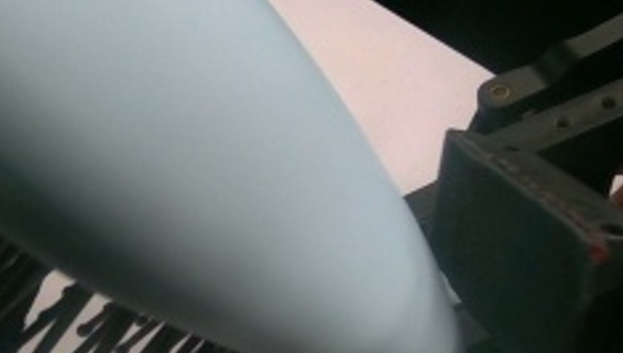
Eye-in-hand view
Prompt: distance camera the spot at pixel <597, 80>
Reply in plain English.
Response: Around 151 mm.

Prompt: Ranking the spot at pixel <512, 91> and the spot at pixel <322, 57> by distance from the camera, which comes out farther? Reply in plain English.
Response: The spot at pixel <322, 57>, by depth.

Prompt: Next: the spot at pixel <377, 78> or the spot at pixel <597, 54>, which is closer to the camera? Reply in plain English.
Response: The spot at pixel <597, 54>, by the look of it.

